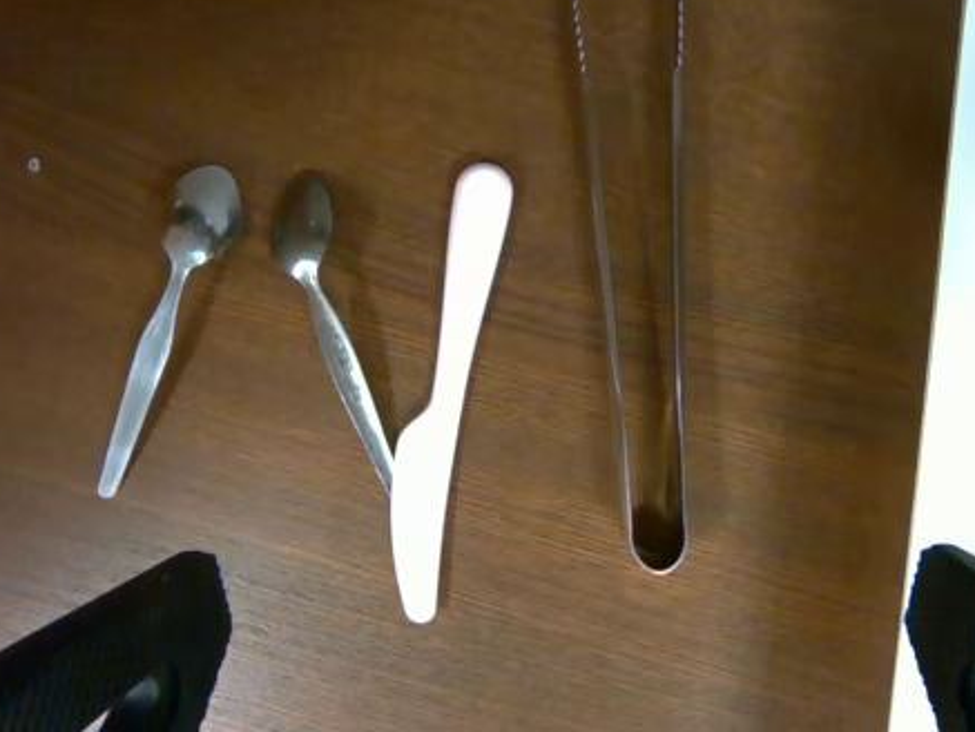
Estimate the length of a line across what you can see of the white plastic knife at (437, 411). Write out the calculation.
True span ≈ 17.0 cm
Opposite edges: (402, 601), (483, 164)
Span in pixels = sqrt((483 - 402)^2 + (601 - 164)^2) = 444 px
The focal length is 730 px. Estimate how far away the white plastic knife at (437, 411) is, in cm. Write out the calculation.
Depth = focal length * true span / span in pixels = 730 * 17.0 / 444 = 28.0 cm
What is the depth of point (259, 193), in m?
0.29
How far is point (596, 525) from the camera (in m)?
0.27
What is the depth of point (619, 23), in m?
0.28
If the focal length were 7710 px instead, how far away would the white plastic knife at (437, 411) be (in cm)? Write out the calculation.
Depth = focal length * true span / span in pixels = 7710 * 17.0 / 444 = 295.2 cm
